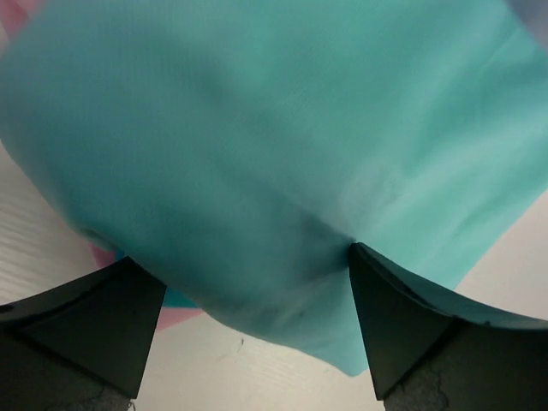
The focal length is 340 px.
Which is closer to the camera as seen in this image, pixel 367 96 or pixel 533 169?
pixel 367 96

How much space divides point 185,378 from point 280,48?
20.0cm

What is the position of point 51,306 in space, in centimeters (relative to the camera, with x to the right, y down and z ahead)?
(-5.1, 2.2, 7.6)

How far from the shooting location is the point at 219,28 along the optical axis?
127mm

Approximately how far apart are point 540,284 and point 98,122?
1.782 ft

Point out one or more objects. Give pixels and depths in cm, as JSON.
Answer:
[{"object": "mint t-shirt", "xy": [282, 137], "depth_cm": 14.6}]

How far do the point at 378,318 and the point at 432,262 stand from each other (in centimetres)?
12.6

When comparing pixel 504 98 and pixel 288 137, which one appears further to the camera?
pixel 504 98

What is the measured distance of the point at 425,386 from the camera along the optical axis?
76mm

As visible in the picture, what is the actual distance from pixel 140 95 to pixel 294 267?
100mm

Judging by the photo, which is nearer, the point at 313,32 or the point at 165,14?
the point at 165,14

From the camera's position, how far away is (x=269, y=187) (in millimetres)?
148

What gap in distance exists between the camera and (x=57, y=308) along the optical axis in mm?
75

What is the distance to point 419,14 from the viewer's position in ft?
0.548

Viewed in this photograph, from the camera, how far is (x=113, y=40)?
4.54 inches

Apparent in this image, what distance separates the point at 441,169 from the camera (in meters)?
0.191

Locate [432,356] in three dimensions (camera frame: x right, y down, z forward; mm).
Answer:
(35, 32, 73)

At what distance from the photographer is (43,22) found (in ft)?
0.357
